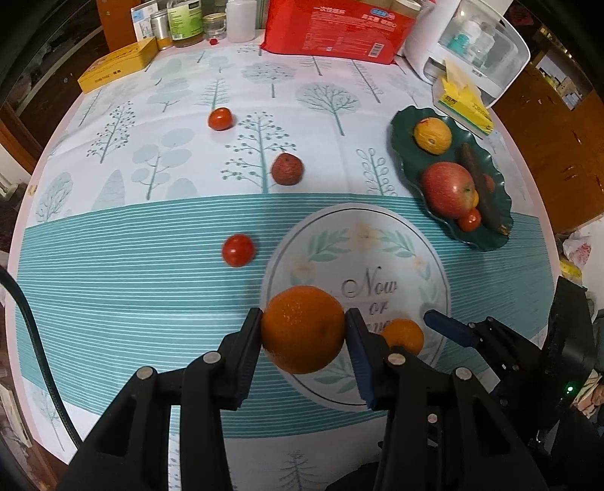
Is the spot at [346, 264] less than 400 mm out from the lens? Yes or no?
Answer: yes
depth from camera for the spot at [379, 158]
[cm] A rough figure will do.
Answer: 26 cm.
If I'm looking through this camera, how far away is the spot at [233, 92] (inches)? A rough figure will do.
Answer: The depth is 10 in.
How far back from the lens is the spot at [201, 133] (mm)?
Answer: Roughly 236 mm.
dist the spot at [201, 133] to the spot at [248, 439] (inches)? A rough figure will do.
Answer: My estimate is 13 in.
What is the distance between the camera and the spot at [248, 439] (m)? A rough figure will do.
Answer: Roughly 0.16 m from the viewpoint.
